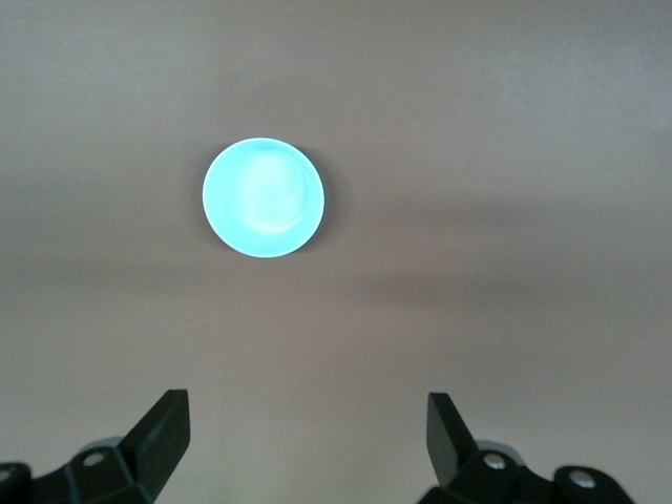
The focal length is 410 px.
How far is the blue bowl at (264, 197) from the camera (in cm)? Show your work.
True size ≈ 12.2 cm
Edges: (202, 197), (324, 197)
Apparent size = 324 - 202 = 122 px
Distance = focal length * true size / apparent size = 410 * 12.2 / 122 = 41.0 cm
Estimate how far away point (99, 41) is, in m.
0.392
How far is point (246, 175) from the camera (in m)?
0.434
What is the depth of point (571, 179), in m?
0.454
